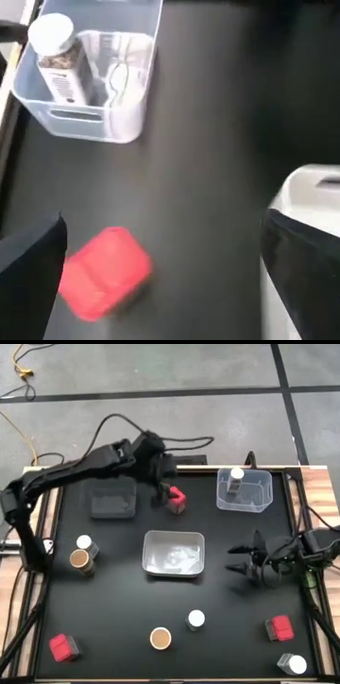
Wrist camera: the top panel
The arm's lateral step to align the jaws with the red block at (104,270) is 3.6 cm to the left.
To bring the jaws onto the red block at (104,270) vertically in the wrist view, the gripper should travel 11.2 cm down.
In the pointing direction, the distance still to close between the jaws and the red block at (104,270) is 12.1 cm.
